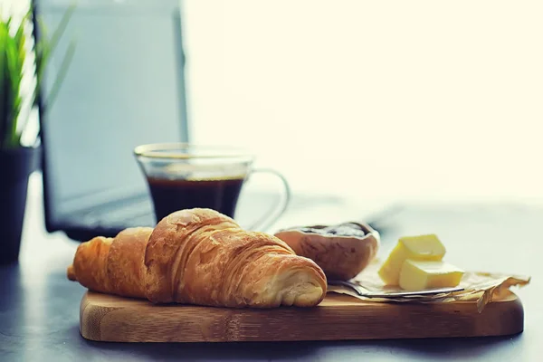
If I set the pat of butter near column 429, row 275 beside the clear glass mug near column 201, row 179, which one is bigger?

The clear glass mug

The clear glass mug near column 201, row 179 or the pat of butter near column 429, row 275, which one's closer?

The pat of butter

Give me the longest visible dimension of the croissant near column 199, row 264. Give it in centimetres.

15 cm

